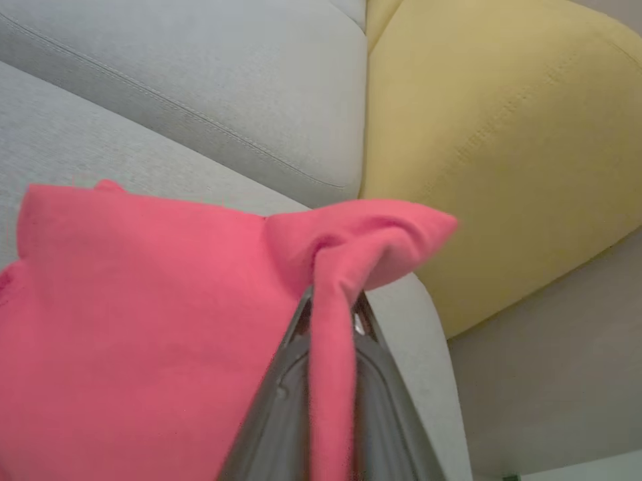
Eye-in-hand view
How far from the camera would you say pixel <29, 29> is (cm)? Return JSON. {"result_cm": 40.7}
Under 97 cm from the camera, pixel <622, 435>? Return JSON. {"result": true}
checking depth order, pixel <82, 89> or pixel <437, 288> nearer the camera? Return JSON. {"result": "pixel <82, 89>"}
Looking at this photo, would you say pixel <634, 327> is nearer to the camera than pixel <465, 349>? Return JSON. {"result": true}
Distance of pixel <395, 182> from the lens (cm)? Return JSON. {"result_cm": 51.7}
